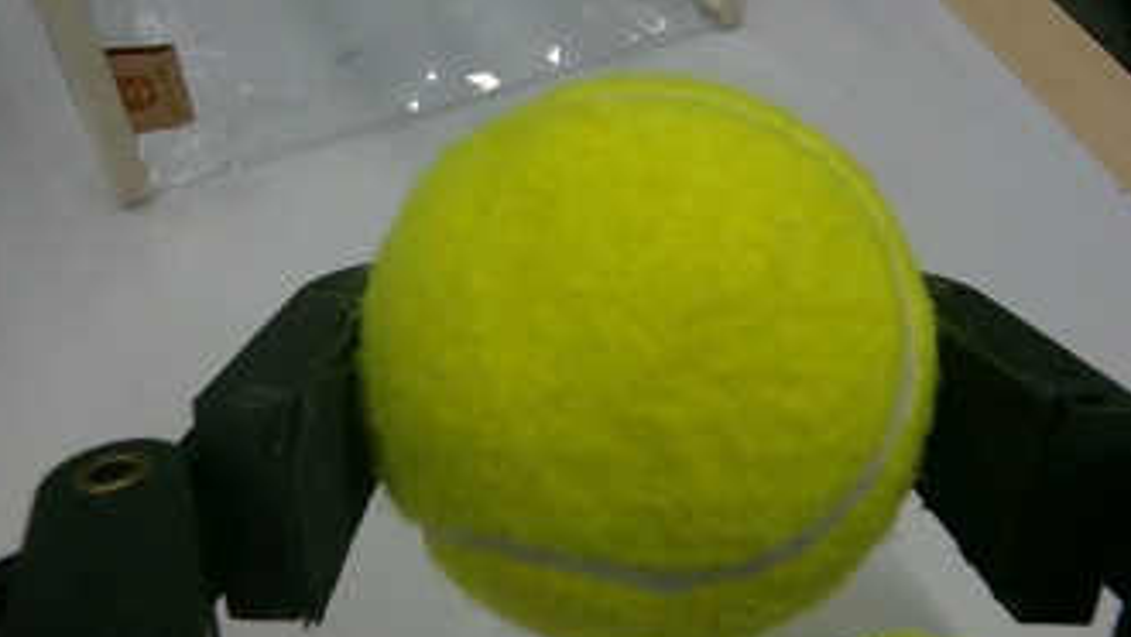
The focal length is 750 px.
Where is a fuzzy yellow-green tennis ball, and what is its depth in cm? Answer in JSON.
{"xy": [646, 313], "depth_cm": 6.9}
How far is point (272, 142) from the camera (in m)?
0.259
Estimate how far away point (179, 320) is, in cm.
22.4
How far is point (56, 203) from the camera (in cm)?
23.6
